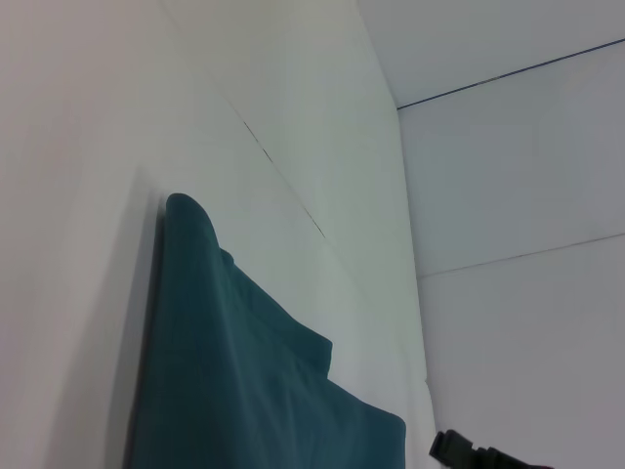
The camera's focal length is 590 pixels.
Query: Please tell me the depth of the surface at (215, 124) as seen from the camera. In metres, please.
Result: 0.389 metres
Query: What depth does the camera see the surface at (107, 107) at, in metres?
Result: 0.280 metres
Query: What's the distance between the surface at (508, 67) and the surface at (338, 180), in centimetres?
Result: 63.6 centimetres
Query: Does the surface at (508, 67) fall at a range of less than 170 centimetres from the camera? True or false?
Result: True
